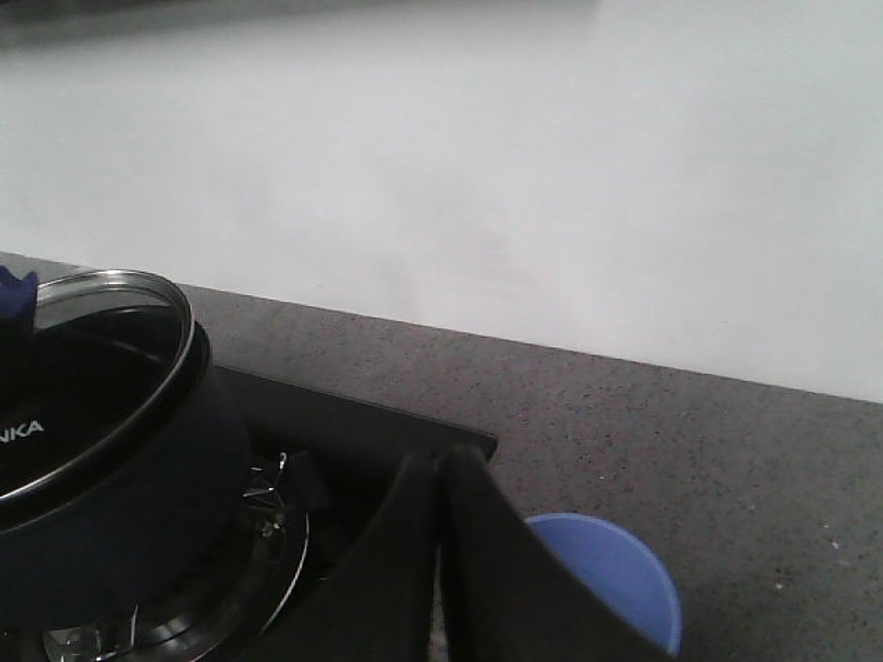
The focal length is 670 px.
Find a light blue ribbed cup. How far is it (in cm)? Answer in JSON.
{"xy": [609, 559], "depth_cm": 27.4}
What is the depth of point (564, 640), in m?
0.062
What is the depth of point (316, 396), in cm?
54.0
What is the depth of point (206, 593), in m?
0.382
